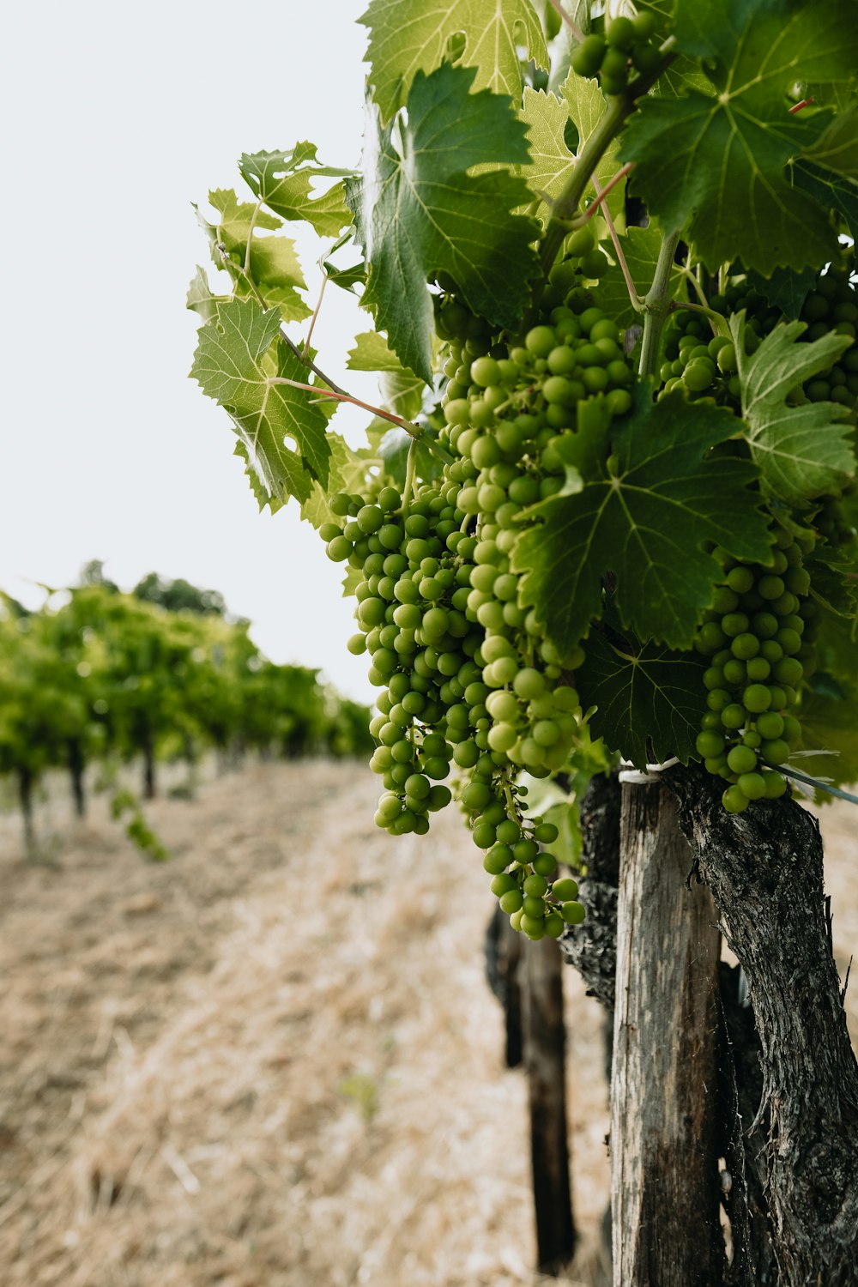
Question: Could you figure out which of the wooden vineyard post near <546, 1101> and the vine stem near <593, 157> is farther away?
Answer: My answer is the wooden vineyard post.

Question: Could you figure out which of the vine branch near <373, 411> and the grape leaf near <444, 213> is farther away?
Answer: My answer is the vine branch.

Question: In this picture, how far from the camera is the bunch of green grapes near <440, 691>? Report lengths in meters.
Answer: The depth is 0.447 m.

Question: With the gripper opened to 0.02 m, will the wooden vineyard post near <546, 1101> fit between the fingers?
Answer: No

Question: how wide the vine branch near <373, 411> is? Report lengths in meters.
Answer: Probably around 0.003 m.

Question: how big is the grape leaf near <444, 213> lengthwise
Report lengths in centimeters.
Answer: I make the grape leaf near <444, 213> about 12.3 cm.

